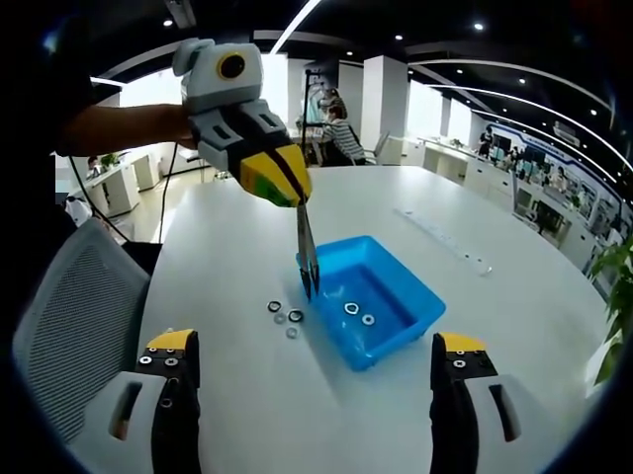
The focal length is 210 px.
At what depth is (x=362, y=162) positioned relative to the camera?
7.227ft

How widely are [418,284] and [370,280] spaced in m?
0.086

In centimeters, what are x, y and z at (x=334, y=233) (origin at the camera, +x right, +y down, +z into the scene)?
(3.3, -1.6, 41.7)

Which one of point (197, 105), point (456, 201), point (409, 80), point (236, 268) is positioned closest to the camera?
point (197, 105)

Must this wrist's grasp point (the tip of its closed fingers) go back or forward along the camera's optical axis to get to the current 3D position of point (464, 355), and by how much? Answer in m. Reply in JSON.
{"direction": "back", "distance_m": 0.058}

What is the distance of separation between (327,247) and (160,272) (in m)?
0.299

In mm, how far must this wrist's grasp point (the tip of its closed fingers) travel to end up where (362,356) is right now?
59

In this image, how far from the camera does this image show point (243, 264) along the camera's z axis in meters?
0.330

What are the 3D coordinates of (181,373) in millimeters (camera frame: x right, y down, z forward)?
(-56, 54, 59)

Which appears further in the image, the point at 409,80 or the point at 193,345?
the point at 409,80

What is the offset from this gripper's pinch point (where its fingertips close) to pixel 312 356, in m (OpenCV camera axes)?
(-0.011, 0.064, 0.078)

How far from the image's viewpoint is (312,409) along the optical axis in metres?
0.152

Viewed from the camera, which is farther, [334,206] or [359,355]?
[334,206]

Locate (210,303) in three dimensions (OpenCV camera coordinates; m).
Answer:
(-0.150, 0.087, 0.255)

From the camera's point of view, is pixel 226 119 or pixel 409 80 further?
pixel 409 80

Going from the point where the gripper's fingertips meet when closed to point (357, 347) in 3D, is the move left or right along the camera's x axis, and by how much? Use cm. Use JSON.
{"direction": "right", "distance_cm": 3.1}

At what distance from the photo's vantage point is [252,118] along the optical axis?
157 millimetres

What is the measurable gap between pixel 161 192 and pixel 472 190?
15.174 feet

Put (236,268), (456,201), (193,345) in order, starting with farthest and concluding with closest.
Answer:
1. (456,201)
2. (236,268)
3. (193,345)

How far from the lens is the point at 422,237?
41.7 cm

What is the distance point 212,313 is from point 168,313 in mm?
72

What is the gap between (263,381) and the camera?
0.174m

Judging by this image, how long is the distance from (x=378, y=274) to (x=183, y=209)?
0.537 metres

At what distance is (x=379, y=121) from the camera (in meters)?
3.543

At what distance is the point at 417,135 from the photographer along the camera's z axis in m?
4.161

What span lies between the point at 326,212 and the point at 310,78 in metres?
1.829

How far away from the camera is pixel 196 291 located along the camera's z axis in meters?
0.270
